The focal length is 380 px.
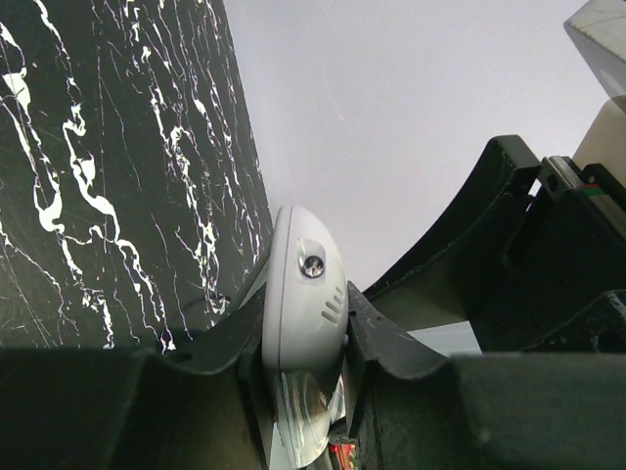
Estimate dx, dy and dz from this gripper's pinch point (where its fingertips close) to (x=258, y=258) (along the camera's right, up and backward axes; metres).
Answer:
(-0.086, -0.011, -0.454)

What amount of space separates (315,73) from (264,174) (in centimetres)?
19.3

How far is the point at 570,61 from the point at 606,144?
613 millimetres

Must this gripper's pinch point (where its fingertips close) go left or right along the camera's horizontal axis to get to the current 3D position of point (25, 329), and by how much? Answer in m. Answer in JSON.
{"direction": "left", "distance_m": 0.158}

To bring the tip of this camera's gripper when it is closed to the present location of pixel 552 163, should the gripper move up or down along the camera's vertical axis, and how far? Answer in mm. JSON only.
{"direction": "up", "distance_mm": 46}

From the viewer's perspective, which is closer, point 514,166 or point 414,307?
point 514,166

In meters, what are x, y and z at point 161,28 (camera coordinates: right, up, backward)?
(-0.156, 0.215, -0.387)

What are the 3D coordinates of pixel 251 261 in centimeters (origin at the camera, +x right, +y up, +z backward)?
(-9.3, -3.5, -56.7)

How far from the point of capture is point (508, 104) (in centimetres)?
62.6

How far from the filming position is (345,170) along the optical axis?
0.700 metres

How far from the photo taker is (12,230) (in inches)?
8.19

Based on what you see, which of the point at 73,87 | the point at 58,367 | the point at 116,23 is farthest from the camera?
the point at 116,23

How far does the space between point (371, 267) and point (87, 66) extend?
59.4 cm

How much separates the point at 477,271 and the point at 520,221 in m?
0.028

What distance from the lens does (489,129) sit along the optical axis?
64.4cm

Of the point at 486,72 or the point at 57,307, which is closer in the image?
the point at 57,307

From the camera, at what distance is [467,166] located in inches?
26.43

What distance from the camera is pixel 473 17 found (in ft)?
1.932

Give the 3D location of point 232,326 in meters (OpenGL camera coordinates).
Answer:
(-0.020, -0.022, -0.095)

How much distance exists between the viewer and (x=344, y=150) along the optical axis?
27.04 inches

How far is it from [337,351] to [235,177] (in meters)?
0.477

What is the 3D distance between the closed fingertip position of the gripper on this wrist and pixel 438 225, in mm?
63

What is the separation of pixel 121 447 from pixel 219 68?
1.853 ft

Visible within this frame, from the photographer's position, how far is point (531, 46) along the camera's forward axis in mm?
592

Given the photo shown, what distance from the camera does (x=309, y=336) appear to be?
8.6 cm

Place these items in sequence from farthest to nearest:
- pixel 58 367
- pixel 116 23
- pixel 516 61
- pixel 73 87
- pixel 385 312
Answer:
pixel 516 61 > pixel 116 23 > pixel 73 87 > pixel 385 312 > pixel 58 367

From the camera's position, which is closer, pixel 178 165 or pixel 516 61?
pixel 178 165
